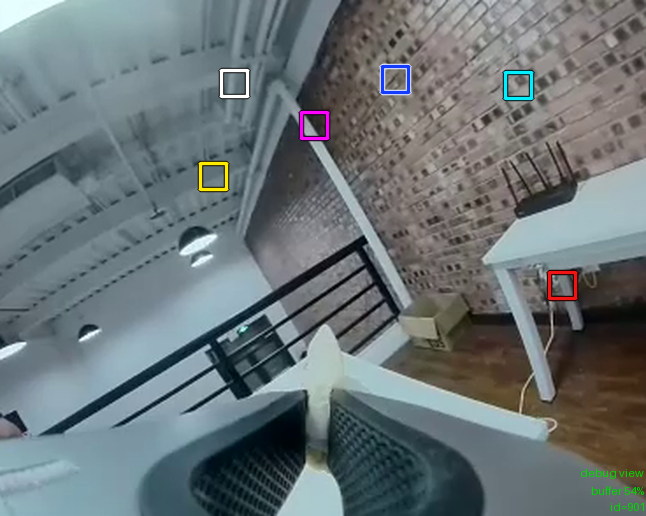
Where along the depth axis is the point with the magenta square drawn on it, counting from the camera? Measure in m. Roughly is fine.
2.1m
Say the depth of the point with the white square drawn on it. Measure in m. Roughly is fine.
1.7m
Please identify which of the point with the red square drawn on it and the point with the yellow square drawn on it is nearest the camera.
the point with the red square drawn on it
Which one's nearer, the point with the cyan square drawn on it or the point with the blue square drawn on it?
the point with the cyan square drawn on it
